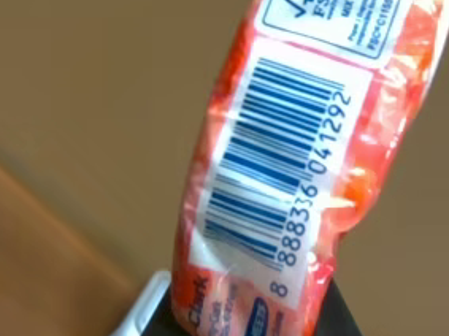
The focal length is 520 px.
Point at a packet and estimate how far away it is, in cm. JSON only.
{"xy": [326, 76], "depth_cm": 7.0}
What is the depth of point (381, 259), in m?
0.764
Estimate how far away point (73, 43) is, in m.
0.609
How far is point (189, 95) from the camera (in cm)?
64.1
